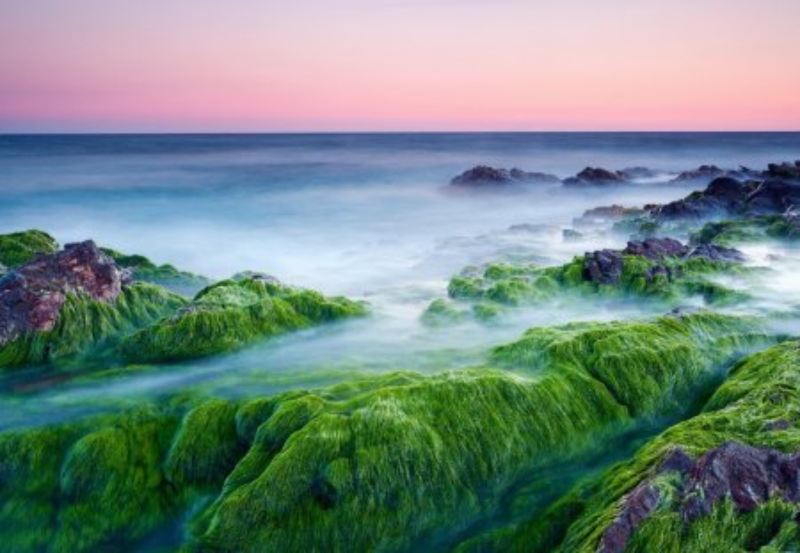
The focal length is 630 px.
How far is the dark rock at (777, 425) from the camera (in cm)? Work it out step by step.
Endpoints: (763, 426), (790, 424)
True span ≈ 17.8 cm
Apparent span = √((790 − 763)² + (426 − 424)²) = 27 px
Distance from the camera = focal length × true span / apparent span = 630 × 17.8 / 27 = 415.3 cm
